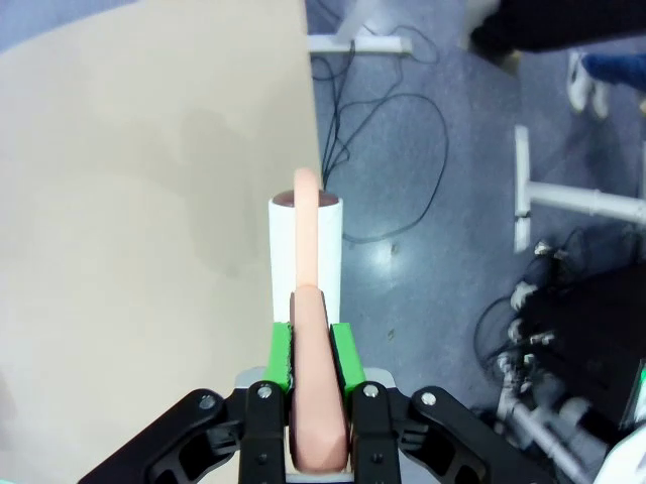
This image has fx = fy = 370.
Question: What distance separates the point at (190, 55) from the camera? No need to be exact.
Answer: about 29 cm

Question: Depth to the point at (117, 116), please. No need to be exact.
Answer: about 29 cm

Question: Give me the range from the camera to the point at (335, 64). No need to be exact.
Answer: about 115 cm

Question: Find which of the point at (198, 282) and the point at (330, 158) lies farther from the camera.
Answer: the point at (330, 158)

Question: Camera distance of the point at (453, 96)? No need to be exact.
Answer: about 124 cm

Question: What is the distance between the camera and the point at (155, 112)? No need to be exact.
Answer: about 30 cm

